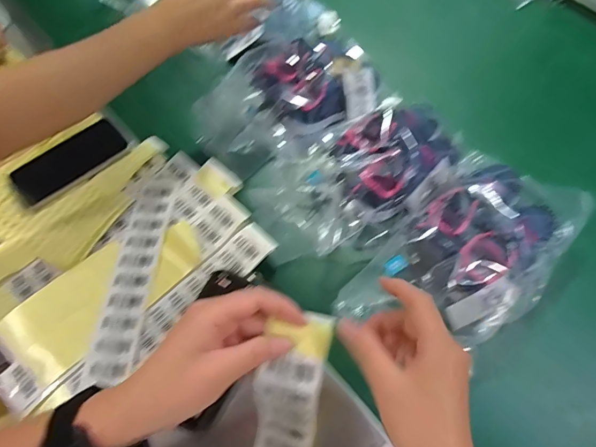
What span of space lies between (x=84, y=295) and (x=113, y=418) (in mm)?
265

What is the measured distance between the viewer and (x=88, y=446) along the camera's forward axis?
11.01 inches

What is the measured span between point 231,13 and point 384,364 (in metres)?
0.460

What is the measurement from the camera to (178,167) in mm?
584

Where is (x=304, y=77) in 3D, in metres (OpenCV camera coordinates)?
(0.012, -0.216, 0.598)

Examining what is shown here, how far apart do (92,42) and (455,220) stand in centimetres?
44.8

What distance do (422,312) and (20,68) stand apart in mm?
448

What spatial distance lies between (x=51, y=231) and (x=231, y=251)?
9.31 inches

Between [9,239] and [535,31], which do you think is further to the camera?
[535,31]

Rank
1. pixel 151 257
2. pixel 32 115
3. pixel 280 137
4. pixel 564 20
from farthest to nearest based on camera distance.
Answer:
1. pixel 564 20
2. pixel 280 137
3. pixel 151 257
4. pixel 32 115

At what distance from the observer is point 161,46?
0.504m

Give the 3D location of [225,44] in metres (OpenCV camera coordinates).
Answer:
(-0.122, -0.312, 0.720)

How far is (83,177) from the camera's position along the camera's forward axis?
0.591 meters

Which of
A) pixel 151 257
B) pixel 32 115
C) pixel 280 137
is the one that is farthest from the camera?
pixel 280 137

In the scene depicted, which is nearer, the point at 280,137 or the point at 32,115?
the point at 32,115

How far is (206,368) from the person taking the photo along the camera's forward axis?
29.0cm

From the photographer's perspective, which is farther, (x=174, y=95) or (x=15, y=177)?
(x=174, y=95)

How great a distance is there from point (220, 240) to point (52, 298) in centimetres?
20.1

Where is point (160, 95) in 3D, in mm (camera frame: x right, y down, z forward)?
(-239, -228, 747)

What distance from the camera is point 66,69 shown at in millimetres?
451

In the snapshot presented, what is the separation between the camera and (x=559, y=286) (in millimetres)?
481

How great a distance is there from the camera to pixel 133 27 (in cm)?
46.9

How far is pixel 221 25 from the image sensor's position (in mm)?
526
